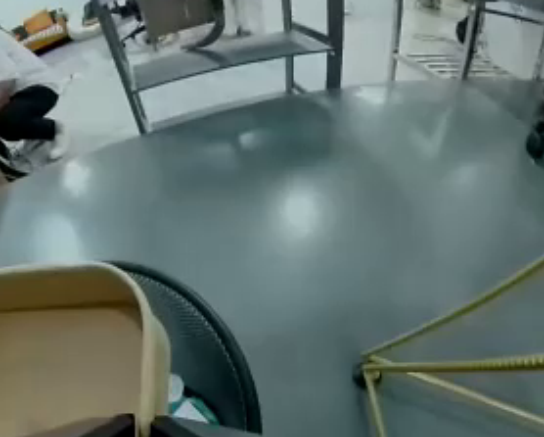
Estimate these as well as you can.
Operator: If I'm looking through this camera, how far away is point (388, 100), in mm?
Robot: 958
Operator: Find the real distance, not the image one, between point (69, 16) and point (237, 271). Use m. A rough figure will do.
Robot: 6.03
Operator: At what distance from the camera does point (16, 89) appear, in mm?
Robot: 1042
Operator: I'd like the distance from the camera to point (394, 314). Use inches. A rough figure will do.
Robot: 18
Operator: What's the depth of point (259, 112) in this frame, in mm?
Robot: 888
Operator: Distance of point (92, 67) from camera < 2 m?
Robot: no
